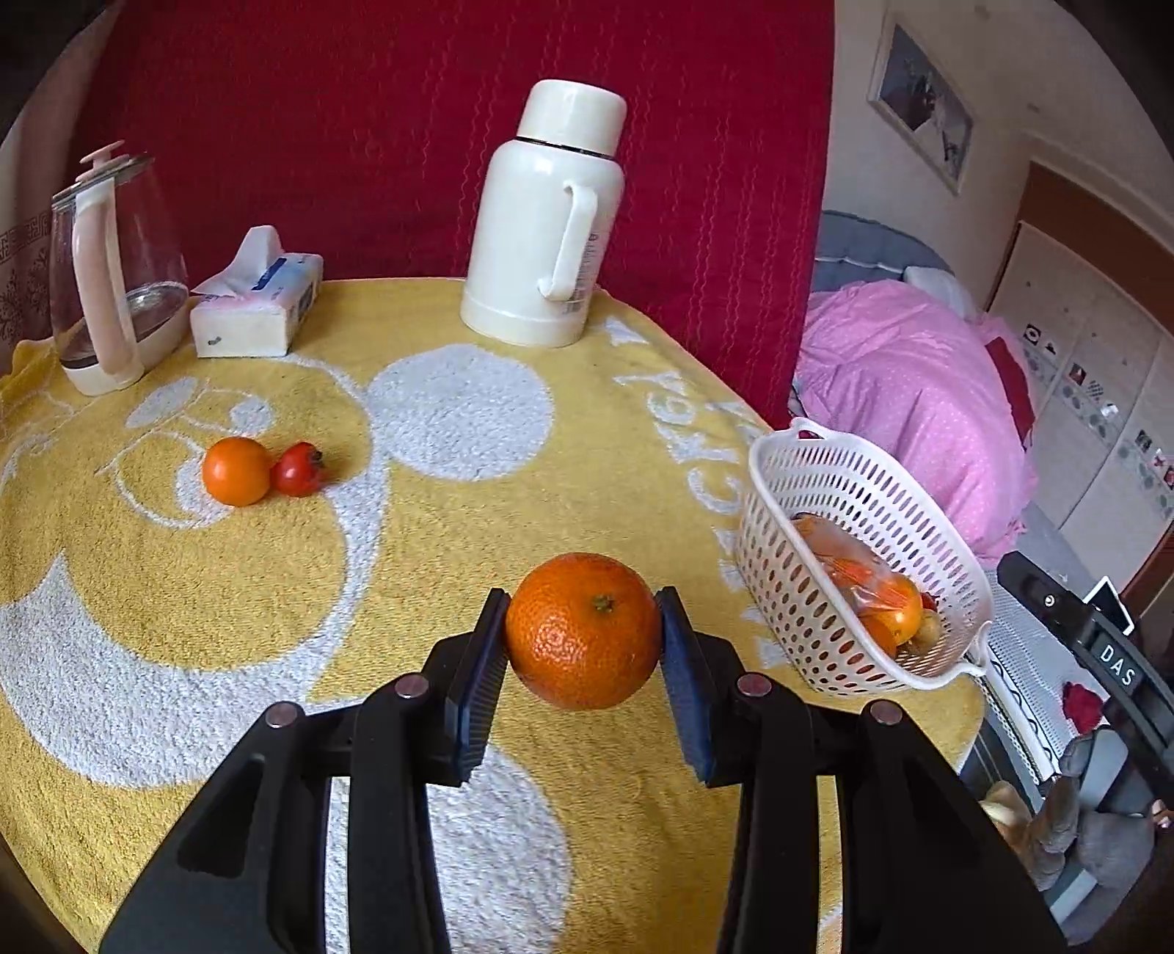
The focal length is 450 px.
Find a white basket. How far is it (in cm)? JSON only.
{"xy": [841, 478], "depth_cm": 28.5}
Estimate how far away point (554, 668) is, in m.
0.096
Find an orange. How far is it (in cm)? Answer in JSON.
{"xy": [585, 617], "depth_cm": 9.6}
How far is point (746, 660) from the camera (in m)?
0.208
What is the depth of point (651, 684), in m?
0.188
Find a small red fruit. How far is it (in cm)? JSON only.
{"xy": [299, 475], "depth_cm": 19.9}
